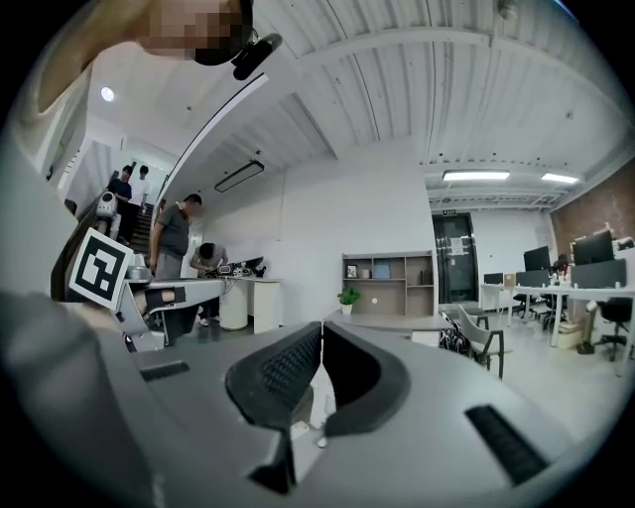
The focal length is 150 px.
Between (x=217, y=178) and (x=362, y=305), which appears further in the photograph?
(x=217, y=178)

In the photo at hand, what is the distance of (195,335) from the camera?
1.374 meters

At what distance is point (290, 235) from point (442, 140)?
2.722 meters

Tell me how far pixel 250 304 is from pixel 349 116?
9.920 feet

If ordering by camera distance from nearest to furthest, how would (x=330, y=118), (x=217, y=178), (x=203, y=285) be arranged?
(x=203, y=285) → (x=330, y=118) → (x=217, y=178)

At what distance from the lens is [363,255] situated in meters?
1.554

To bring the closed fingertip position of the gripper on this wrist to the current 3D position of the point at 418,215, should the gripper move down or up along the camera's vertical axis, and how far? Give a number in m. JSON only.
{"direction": "up", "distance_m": 0.420}

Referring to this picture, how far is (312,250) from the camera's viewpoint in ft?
6.477

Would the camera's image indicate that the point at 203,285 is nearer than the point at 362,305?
Yes

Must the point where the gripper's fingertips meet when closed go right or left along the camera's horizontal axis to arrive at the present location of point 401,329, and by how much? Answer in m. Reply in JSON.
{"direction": "right", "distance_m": 0.612}

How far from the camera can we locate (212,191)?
3.176 meters

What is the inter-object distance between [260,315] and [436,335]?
1.710 m

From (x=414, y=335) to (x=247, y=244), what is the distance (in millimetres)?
2818

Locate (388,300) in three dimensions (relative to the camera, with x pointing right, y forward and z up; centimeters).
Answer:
(70.1, 143.4, -52.6)

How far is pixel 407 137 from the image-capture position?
63.16 inches

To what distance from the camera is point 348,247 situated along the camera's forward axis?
1.745m

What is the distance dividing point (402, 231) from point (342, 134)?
1548 millimetres

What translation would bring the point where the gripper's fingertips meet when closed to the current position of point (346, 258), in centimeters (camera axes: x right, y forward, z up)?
(29.0, 151.3, -4.4)

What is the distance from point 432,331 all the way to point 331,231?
1.480 meters

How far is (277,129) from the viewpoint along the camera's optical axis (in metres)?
1.702

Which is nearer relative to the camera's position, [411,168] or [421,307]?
[421,307]

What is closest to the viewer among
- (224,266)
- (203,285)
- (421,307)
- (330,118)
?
(203,285)

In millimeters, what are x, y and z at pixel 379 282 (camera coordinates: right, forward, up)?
(623, 1510, -348)

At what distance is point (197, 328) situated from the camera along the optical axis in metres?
1.553

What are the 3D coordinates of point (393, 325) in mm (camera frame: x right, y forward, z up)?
(558, 1013, -589)

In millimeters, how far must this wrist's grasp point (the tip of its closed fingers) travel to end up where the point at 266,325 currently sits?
1784

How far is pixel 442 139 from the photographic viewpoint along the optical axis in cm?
151.8
